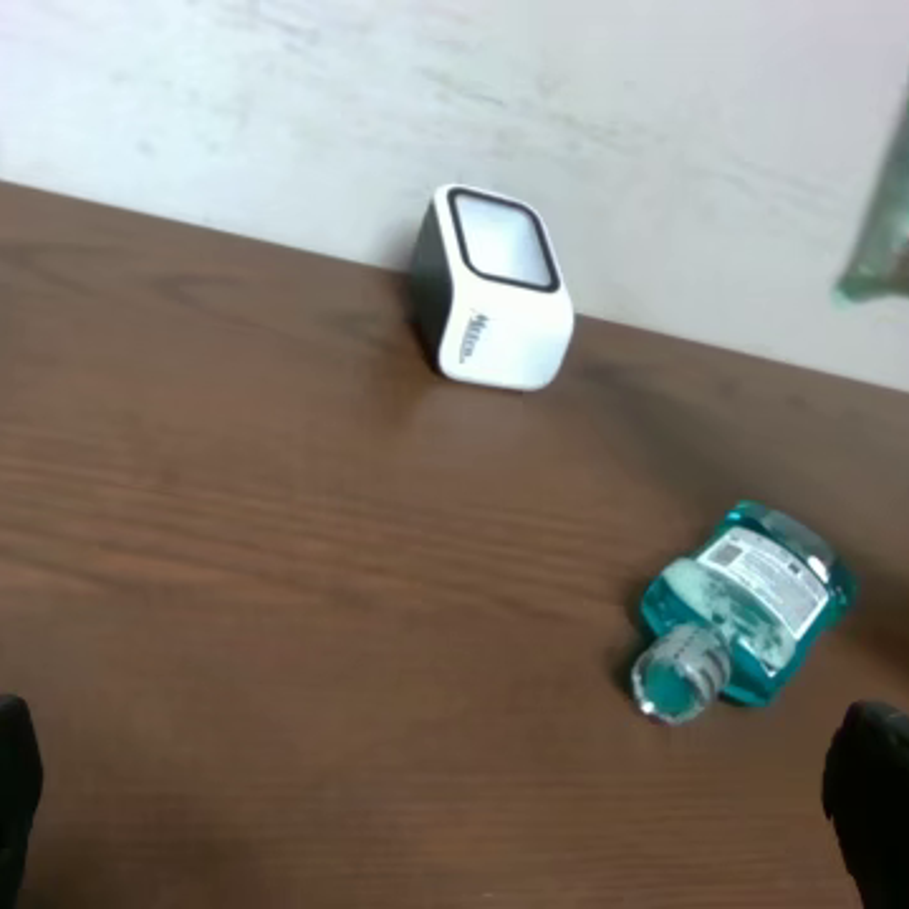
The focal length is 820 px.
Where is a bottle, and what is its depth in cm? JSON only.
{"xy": [743, 602], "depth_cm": 36.4}
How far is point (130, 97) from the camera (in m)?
0.499
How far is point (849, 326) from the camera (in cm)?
75.5
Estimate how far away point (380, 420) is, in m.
0.450
